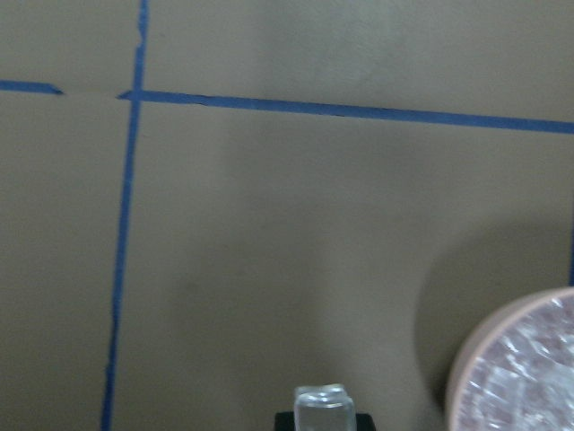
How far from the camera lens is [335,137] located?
37.5 centimetres

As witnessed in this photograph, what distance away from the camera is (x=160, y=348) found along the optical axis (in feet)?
1.27

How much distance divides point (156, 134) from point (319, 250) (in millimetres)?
187

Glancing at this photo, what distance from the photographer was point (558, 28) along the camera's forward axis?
35.9 cm

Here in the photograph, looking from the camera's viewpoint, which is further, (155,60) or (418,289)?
(155,60)

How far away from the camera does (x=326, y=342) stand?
37.4cm

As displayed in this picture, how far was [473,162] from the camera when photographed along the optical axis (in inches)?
14.35

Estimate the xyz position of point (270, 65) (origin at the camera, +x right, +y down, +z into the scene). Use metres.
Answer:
(-0.016, -0.136, 0.381)

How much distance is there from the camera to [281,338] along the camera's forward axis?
37.7 centimetres

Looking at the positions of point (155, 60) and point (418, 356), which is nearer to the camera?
point (418, 356)

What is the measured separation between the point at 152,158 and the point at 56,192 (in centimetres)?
9.9

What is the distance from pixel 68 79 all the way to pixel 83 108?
1.27 inches

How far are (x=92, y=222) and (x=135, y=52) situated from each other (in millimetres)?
166

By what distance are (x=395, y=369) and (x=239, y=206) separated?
0.662 ft

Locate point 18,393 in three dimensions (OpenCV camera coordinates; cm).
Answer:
(-26.1, 17.4, 39.9)

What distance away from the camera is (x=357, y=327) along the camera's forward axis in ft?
1.22

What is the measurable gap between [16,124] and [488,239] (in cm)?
45.4

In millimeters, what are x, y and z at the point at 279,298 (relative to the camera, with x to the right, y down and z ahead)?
(-8, 77, 378)

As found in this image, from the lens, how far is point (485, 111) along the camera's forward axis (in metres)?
0.36

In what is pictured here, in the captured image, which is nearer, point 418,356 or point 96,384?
point 418,356

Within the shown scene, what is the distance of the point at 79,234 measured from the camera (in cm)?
39.5
